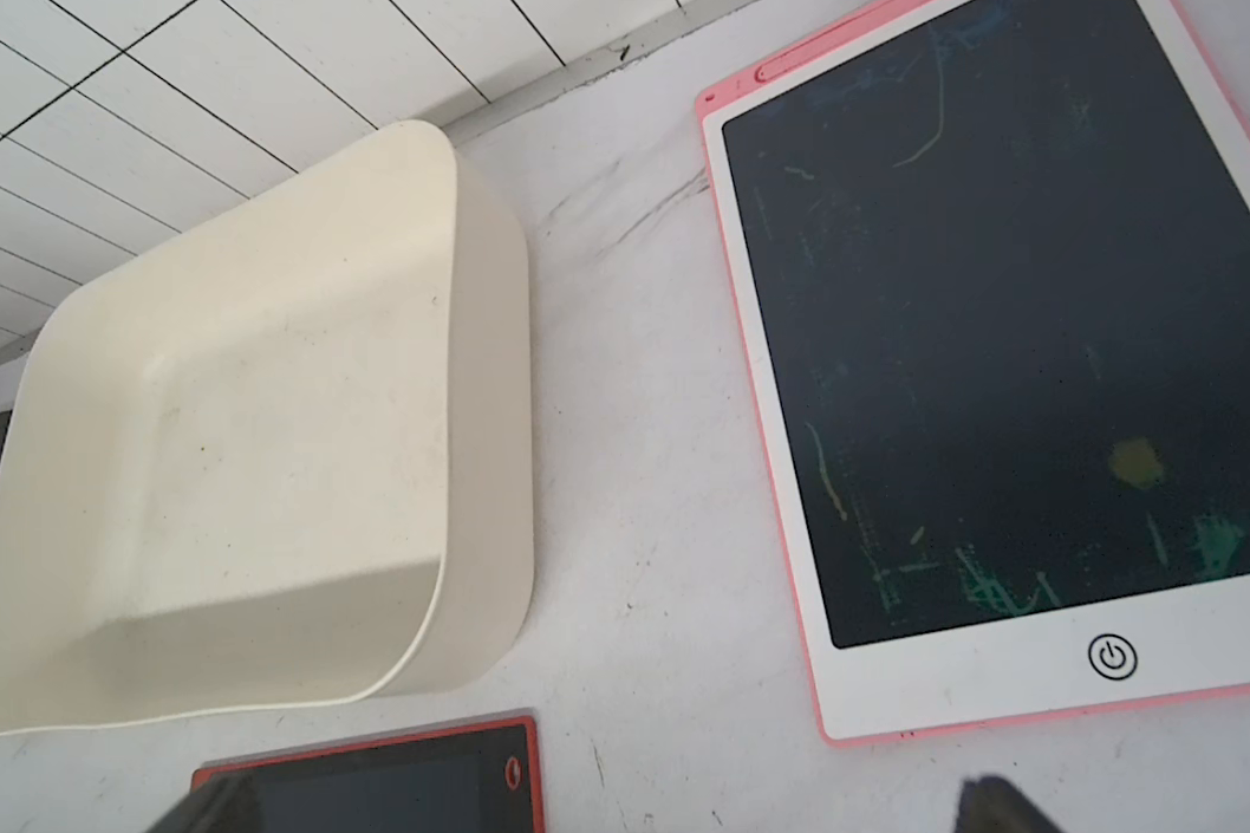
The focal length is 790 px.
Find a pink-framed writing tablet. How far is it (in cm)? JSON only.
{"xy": [1111, 482], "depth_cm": 26.2}
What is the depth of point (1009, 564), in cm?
26.9
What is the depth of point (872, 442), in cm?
30.4
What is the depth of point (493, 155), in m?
0.468
